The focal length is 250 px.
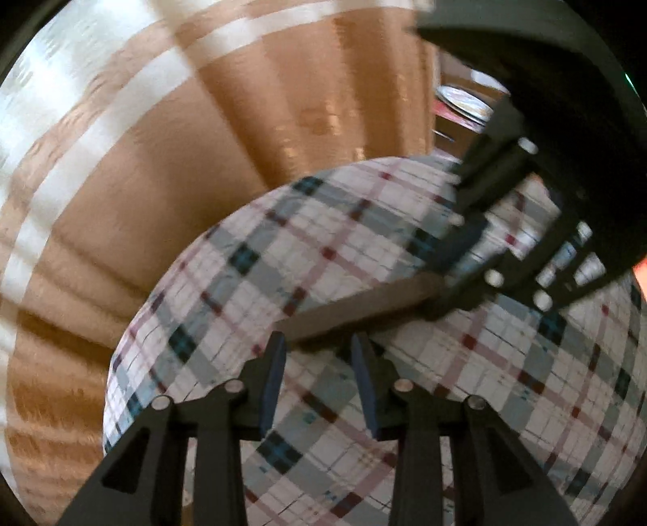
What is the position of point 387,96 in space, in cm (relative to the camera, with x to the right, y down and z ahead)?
(14.9, -37.7, 40.4)

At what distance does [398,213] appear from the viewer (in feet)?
0.548

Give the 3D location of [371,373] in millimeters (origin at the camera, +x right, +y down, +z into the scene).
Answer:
(21, 37, 88)

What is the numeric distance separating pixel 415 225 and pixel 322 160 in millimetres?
346

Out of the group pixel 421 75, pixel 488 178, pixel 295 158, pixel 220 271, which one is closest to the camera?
pixel 488 178

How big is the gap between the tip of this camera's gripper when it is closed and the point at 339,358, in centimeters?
2.3

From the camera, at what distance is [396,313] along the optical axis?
0.130m

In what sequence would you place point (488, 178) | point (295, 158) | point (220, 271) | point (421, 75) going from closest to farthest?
point (488, 178)
point (220, 271)
point (295, 158)
point (421, 75)

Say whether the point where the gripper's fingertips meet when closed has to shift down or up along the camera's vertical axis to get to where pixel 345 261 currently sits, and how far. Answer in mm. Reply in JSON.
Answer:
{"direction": "up", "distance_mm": 45}

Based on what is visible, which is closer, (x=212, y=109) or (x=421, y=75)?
(x=212, y=109)

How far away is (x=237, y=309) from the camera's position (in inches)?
6.61

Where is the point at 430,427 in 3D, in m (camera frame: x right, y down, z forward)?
(0.033, 0.044, 0.057)

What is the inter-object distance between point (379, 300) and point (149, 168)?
0.219 meters

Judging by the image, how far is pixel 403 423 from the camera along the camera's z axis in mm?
64

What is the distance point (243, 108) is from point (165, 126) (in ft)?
0.359

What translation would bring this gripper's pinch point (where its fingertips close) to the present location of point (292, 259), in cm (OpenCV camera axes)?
(-1.6, -4.6, 4.2)

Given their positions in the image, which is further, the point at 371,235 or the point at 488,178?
the point at 371,235

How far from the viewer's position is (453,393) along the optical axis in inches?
4.52

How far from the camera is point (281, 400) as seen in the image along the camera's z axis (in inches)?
5.44

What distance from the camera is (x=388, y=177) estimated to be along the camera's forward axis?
0.181 meters

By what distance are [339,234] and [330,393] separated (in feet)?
0.346

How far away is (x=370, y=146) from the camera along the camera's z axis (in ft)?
1.796

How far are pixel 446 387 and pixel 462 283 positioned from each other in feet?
0.199

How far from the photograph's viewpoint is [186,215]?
0.738 feet

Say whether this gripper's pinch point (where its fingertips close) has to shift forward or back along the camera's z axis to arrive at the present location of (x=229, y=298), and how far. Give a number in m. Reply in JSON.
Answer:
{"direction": "forward", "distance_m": 0.042}

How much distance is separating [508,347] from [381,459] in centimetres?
10.1

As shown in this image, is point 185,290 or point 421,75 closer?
point 185,290
